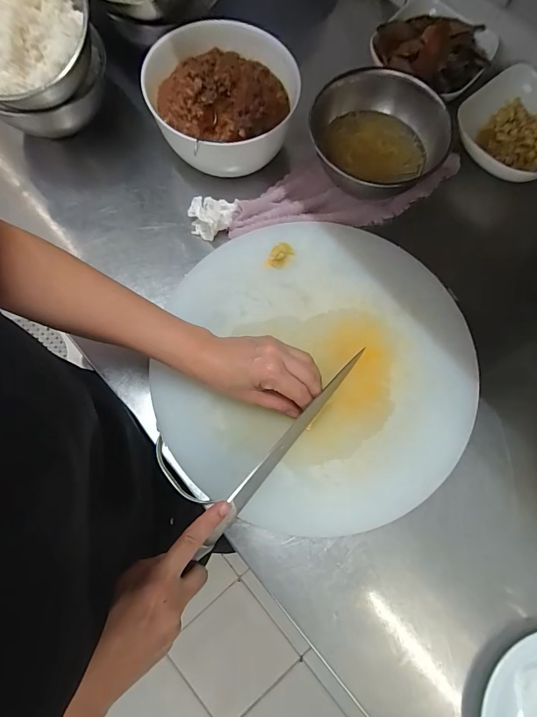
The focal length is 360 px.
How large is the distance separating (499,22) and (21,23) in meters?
0.584

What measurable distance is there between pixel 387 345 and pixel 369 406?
3.10 inches

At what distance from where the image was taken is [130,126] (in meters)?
0.549

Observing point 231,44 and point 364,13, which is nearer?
point 231,44

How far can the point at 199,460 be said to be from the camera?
37.3 centimetres

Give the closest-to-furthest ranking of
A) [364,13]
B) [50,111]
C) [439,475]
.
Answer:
1. [439,475]
2. [50,111]
3. [364,13]

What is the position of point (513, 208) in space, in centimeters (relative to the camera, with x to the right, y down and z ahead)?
(36.5, -21.5, 54.6)

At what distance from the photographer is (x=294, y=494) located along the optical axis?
0.364 m

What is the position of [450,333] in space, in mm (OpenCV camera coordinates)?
(214, -25, 418)

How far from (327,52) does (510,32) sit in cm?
28.2

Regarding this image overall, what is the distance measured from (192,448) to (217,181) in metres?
0.366

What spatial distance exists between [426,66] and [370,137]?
0.427 ft

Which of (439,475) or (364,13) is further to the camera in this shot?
(364,13)

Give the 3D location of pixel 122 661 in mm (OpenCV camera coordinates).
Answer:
(-101, 212, 230)

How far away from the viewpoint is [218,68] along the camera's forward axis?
513 millimetres

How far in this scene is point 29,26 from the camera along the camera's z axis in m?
0.421

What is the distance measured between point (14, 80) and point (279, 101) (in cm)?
29.7

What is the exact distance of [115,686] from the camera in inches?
8.97

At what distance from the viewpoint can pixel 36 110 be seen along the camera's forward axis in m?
0.460

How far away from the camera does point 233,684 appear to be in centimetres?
99.1

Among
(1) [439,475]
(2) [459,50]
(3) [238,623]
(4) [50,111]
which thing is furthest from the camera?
(3) [238,623]

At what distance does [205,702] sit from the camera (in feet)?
3.254

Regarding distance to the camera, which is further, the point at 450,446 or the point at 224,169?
the point at 224,169
